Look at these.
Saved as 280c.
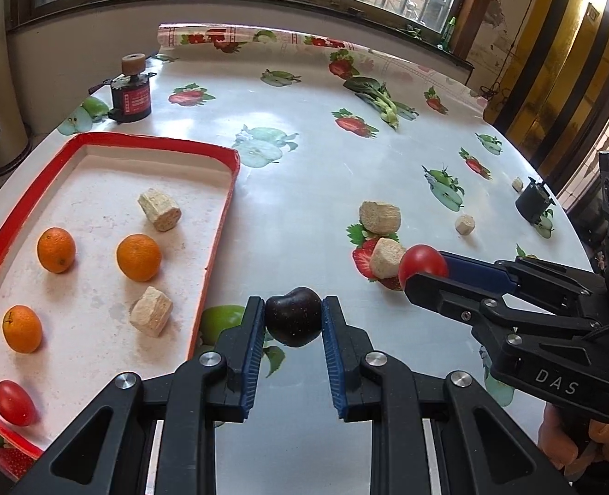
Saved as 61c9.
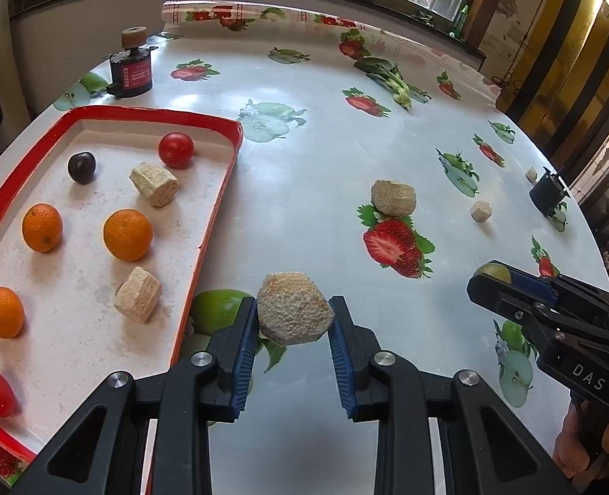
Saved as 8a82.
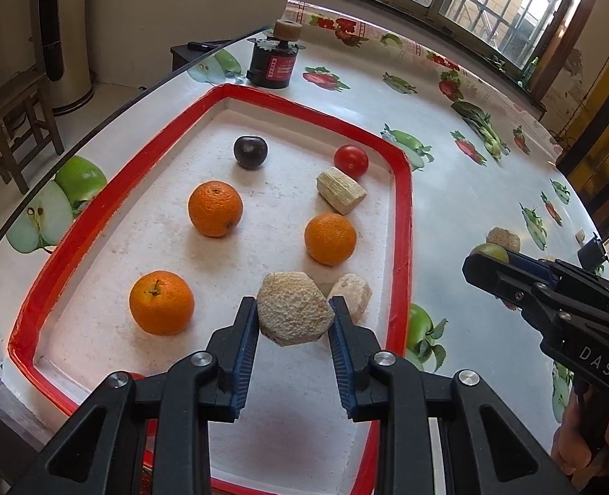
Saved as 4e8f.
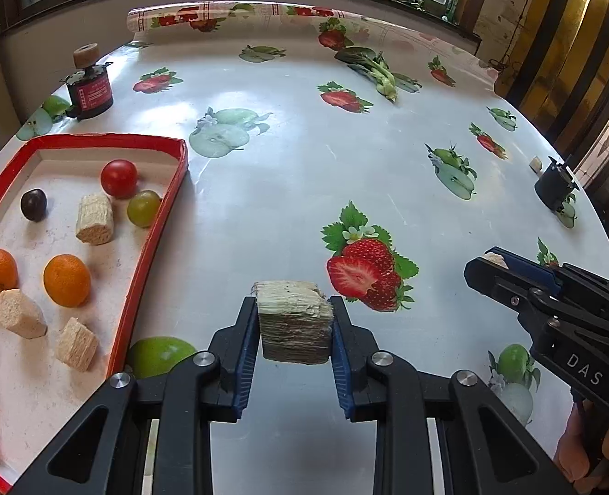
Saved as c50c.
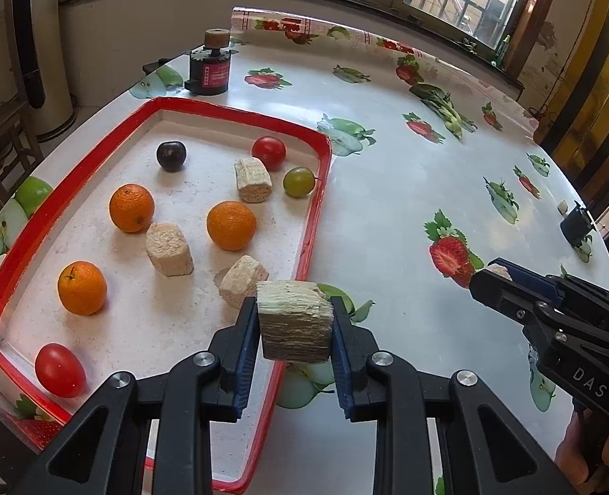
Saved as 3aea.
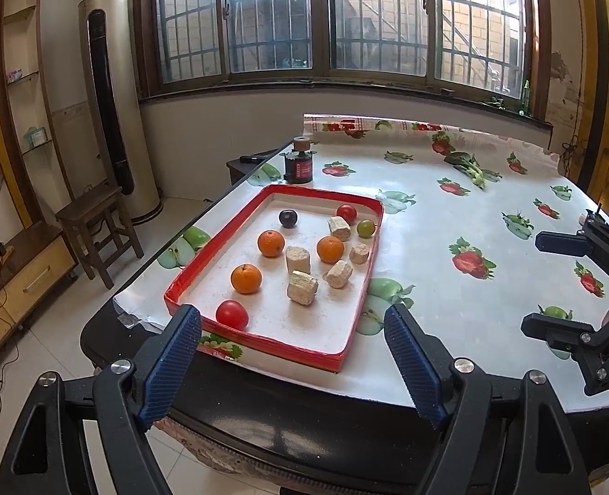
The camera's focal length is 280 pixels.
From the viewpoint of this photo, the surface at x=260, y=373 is 240 millimetres away.
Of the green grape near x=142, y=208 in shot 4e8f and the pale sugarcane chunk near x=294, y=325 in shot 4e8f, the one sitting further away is the green grape.
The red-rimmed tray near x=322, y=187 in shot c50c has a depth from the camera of 229 millimetres.
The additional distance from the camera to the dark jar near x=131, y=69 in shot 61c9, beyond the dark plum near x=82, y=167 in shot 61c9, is 73 millimetres.
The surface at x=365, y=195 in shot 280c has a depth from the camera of 318 millimetres.
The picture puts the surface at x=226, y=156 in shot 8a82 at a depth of 233 millimetres.
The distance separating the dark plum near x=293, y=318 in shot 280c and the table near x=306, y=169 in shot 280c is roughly 234 millimetres.
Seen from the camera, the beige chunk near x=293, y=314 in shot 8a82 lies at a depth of 105 millimetres.
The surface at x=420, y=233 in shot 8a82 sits 254 millimetres from the camera.
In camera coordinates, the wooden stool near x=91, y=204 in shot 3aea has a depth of 1204 millimetres.
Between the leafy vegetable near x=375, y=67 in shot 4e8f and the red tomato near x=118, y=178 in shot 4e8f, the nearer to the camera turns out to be the red tomato.
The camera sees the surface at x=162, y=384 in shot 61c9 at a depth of 73 millimetres.
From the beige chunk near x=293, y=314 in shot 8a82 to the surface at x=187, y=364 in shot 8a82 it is 44 millimetres.
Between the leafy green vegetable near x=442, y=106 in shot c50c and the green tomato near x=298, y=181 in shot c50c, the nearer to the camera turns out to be the green tomato.
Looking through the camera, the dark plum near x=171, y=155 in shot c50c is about 222 millimetres away.
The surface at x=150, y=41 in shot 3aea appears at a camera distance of 1473 millimetres.
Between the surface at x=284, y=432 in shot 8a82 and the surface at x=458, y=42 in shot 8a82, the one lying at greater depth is the surface at x=458, y=42 in shot 8a82.
